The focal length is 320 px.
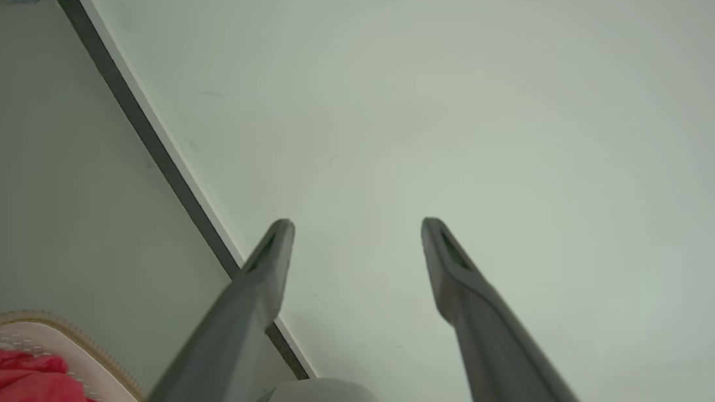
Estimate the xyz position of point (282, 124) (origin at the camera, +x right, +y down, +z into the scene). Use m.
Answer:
(-0.150, -0.154, 0.632)

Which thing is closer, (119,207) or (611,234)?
(119,207)

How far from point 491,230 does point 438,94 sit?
32.7cm

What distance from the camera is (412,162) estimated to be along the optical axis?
653 millimetres

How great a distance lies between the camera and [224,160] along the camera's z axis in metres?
0.671

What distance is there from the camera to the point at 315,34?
55.7 centimetres

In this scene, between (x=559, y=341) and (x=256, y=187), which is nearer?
(x=256, y=187)

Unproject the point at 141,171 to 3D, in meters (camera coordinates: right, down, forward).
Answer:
(-0.446, -0.062, 0.637)

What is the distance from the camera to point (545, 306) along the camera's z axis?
0.796m

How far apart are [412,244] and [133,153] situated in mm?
628

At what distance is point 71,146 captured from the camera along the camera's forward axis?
0.507m

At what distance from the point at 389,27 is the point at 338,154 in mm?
251

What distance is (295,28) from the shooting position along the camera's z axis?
0.554 metres

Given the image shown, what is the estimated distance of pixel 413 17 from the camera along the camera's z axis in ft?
1.767

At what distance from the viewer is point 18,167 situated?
42.2 centimetres

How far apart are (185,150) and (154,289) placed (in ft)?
0.948

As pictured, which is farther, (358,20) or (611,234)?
(611,234)
